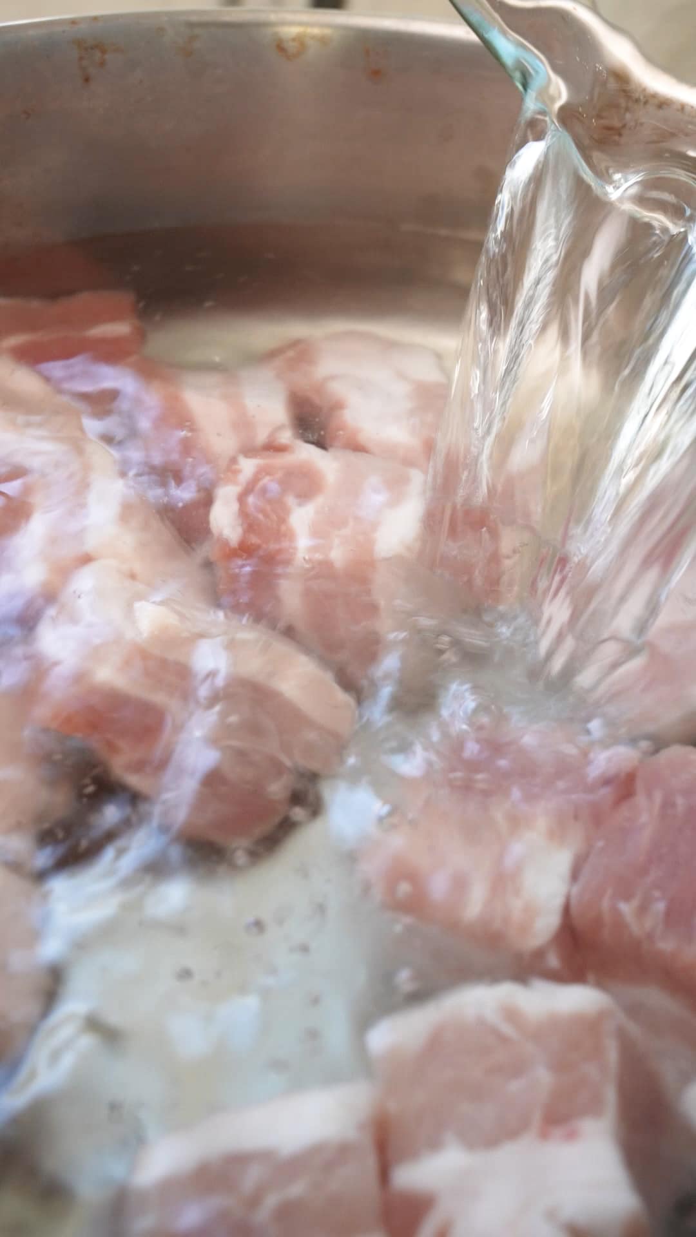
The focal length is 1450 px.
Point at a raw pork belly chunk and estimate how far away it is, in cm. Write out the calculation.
Position in the image: (187, 704)
Endpoints: (41, 622), (323, 773)
Apparent span = sqrt((323 - 41)^2 + (773 - 622)^2) = 320 px
Physical span ≈ 5.0 cm
Distance from the camera = focal length * physical span / apparent span = 1450 * 5.0 / 320 = 22.7 cm
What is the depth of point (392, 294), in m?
0.304
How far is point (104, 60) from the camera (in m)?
0.256
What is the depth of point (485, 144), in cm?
27.4
